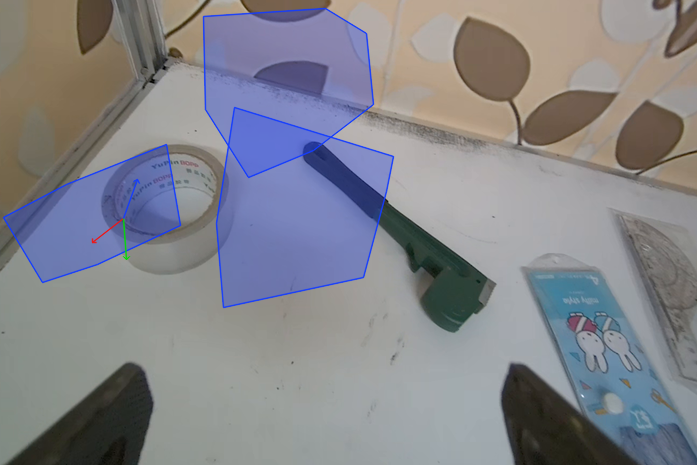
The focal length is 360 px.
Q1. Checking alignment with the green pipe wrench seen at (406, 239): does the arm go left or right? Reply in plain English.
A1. I'd say right.

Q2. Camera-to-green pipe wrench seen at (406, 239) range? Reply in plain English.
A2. I'd estimate 33.2 cm.

